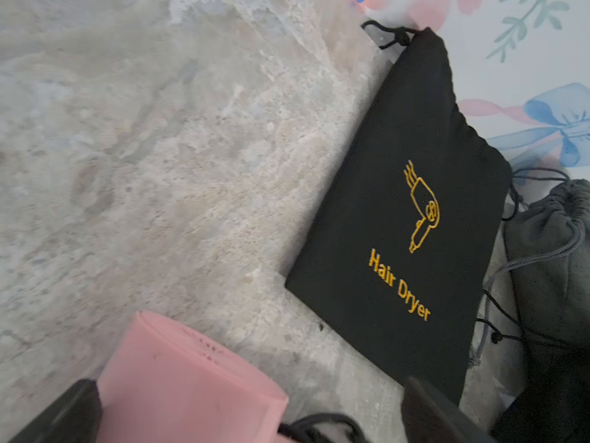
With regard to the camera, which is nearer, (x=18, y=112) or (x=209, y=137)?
(x=18, y=112)

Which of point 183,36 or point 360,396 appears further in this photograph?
point 360,396

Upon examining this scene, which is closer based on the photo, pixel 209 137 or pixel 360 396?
pixel 209 137

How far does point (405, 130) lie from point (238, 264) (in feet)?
0.593

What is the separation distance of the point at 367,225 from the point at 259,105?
0.114 m

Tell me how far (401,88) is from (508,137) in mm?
217

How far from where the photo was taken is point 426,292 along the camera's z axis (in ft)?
0.961

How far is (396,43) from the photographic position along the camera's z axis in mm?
302

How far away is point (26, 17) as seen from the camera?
12.0 centimetres

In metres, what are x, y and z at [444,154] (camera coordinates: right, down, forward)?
(0.137, -0.059, 0.318)

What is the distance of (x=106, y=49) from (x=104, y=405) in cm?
14.2

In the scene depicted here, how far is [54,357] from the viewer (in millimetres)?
122

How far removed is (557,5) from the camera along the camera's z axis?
0.272 metres

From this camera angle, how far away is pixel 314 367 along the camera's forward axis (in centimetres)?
21.5

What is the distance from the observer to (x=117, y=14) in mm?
144

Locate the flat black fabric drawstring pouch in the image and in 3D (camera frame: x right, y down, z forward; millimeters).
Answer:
[361,236], at (46, 10, 240)

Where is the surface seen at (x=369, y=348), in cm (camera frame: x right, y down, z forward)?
(5.1, 8.4, 24.1)

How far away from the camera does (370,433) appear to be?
24.6 centimetres

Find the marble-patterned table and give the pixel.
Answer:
[48,166]
